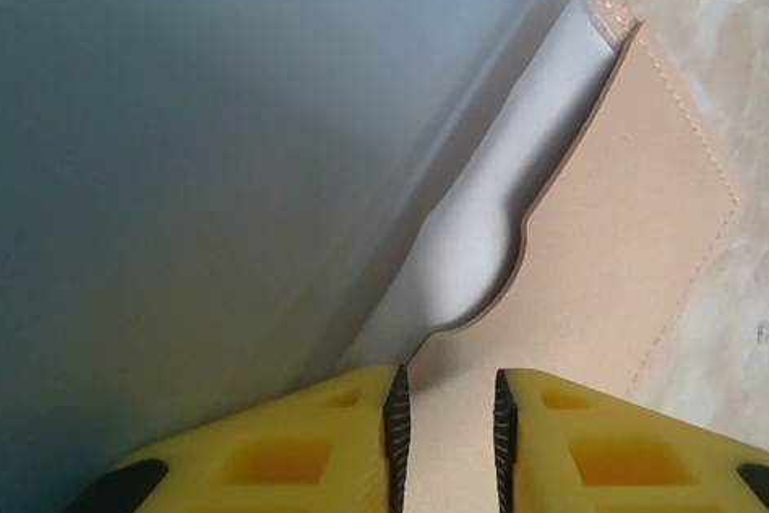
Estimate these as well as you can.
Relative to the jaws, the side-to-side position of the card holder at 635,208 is 3.8cm to the right.
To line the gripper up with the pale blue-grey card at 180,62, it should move 3.0cm to the left and 5.1cm up.
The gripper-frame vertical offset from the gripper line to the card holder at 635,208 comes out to 0.5cm up.
